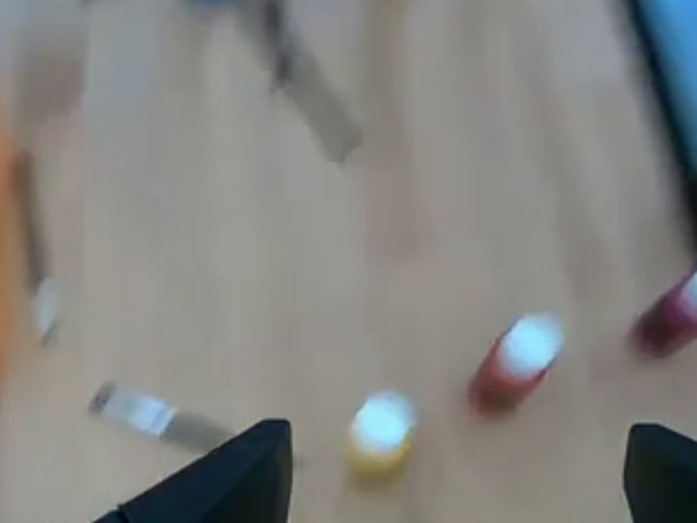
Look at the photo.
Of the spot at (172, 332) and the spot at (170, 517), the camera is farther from the spot at (172, 332).
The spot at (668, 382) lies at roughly forty-eight centimetres from the camera.
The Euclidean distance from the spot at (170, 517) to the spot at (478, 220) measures forty-seven centimetres.
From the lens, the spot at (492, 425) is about forty-six centimetres away.
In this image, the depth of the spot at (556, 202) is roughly fifty-three centimetres.
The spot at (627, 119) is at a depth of fifty-seven centimetres.
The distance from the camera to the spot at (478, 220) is fifty-two centimetres.
